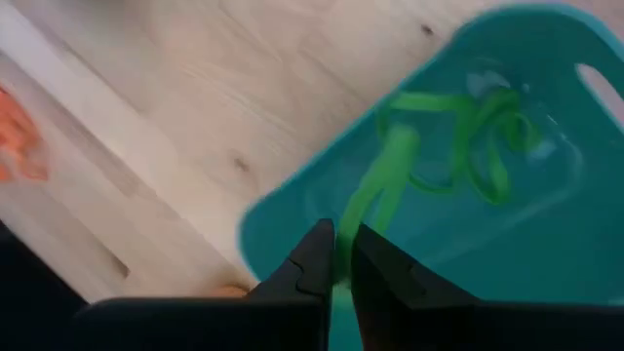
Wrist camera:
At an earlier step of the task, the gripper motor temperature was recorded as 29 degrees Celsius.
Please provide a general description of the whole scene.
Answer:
A dark gripper at the lower edge is positioned over a teal container and appears to be holding a green strip, with more green strips lying inside the container. The container rests on a pale wooden surface with visible knots. An orange item is partly visible at the left edge, and the image is somewhat blurred.
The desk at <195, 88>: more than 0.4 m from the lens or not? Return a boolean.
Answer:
False
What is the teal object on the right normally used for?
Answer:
Holding or carrying items
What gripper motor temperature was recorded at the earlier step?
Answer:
The recorded gripper motor temperature was 29 degrees Celsius.
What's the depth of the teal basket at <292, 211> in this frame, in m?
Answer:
0.18 m.
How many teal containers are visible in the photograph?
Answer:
One
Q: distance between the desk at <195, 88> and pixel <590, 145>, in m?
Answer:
0.21 m.
